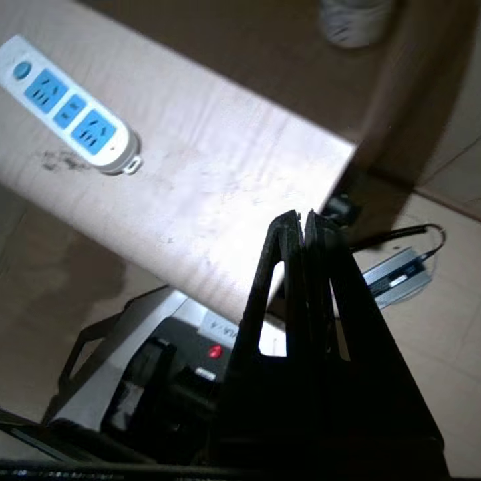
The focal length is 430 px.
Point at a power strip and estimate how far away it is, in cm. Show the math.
Position in the image: (56, 99)
Endpoints: (51, 129), (84, 89)
Apparent size = √((84 - 51)² + (129 - 89)²) = 52 px
Real size ≈ 5.3 cm
Distance = focal length · real size / apparent size = 430 · 5.3 / 52 = 43.8 cm
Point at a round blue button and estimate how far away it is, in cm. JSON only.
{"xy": [23, 69], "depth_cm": 45.3}
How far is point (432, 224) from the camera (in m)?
1.164
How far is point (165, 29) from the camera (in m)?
0.448
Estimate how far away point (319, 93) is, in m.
0.416
